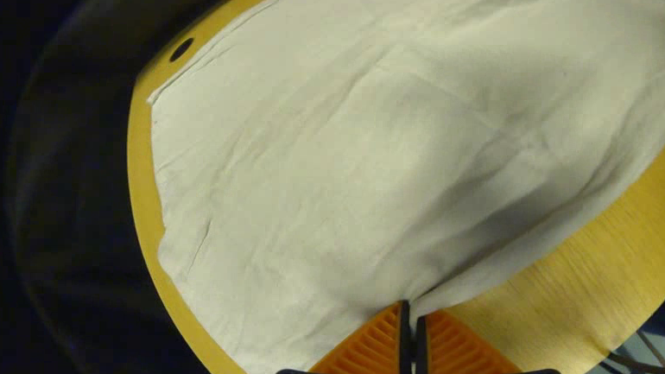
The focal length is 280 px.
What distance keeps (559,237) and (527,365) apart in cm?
9.1

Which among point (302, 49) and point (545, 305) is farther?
point (302, 49)

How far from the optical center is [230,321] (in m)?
0.164

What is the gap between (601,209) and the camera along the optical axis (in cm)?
9.2

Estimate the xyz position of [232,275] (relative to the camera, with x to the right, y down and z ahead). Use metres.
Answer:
(-0.070, 0.064, 0.169)

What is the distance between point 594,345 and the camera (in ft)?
0.263

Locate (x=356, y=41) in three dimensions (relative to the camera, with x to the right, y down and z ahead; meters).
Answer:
(0.009, -0.109, 0.162)

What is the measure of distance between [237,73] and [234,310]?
0.196m

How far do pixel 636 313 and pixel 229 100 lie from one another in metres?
0.331

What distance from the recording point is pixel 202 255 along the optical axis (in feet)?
0.600

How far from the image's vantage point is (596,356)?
3.06 inches

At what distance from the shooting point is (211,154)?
19.5 cm

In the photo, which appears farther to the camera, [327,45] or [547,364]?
[327,45]

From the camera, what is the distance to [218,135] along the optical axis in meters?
0.195

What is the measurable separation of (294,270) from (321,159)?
0.073 metres

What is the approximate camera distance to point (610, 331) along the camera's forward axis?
0.077m

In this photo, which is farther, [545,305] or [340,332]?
[340,332]

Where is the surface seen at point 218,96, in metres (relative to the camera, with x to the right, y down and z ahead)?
(-0.100, -0.082, 0.205)

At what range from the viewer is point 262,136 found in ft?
0.576

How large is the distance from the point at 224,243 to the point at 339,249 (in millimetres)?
85

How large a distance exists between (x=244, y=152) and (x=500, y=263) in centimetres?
17.0
